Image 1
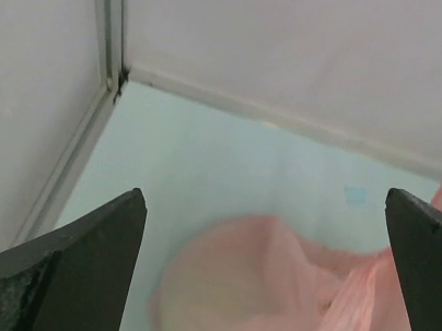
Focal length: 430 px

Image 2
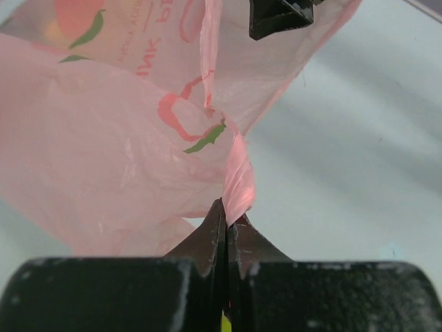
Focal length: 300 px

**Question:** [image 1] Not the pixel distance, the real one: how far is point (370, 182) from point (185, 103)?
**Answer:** 12.1 inches

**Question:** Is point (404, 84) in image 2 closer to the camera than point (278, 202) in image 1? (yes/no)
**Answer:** yes

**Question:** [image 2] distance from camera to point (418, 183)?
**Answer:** 16.7 inches

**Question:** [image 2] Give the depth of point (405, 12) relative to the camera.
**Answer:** 20.2 inches

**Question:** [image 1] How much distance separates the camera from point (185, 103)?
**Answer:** 26.2 inches

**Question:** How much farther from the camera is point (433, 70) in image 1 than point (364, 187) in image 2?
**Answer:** 4.4 inches

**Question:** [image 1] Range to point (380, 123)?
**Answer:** 24.6 inches

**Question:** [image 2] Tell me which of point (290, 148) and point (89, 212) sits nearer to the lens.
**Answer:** point (89, 212)

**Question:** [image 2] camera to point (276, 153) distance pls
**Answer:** 15.9 inches

